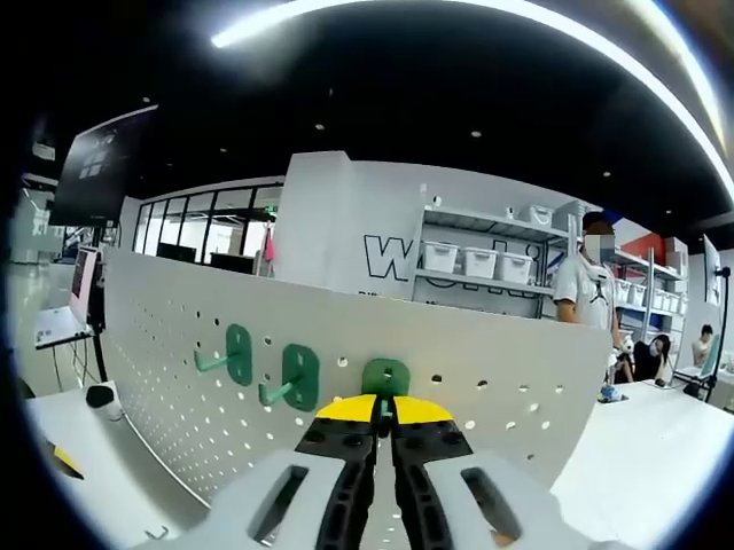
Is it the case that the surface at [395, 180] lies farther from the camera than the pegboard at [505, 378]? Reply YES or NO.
YES
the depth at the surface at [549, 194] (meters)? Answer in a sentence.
It's 2.34 m away.
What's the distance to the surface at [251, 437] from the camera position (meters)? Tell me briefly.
Estimated at 0.14 m.
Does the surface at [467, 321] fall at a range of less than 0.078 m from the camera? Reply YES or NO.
NO
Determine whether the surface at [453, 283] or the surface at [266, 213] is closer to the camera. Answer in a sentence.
That would be the surface at [453, 283].
